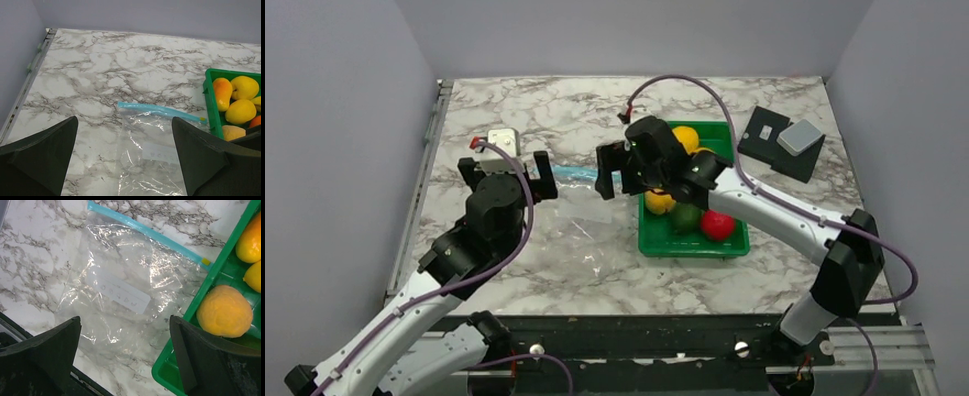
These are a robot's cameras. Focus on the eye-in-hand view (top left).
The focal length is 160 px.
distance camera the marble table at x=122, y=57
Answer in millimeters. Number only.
585
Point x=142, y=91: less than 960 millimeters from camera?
Yes.
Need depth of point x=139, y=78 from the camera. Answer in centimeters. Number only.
54.0
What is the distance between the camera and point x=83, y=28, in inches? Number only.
26.0
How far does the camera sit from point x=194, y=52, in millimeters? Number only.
620
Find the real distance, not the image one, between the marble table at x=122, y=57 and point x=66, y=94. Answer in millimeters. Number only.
235
